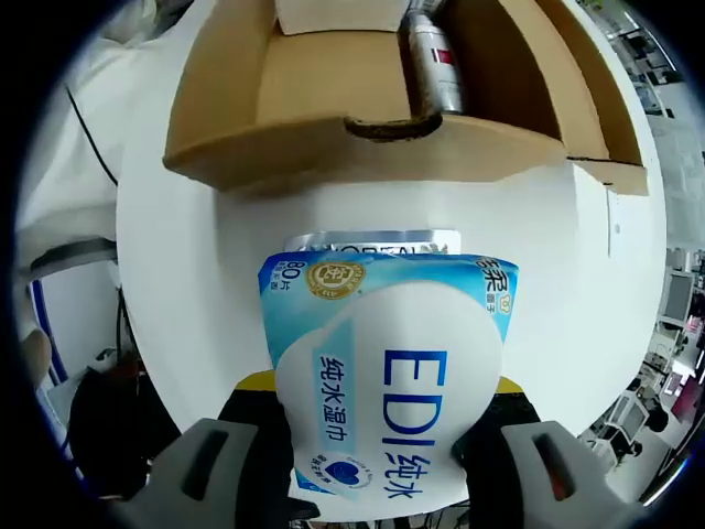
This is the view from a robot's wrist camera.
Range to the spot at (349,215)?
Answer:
14.6cm.
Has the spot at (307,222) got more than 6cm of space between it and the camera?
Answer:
Yes.
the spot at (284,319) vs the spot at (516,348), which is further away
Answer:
The spot at (516,348).
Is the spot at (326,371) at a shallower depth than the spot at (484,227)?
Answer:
Yes.
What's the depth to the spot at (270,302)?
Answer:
7.0cm.
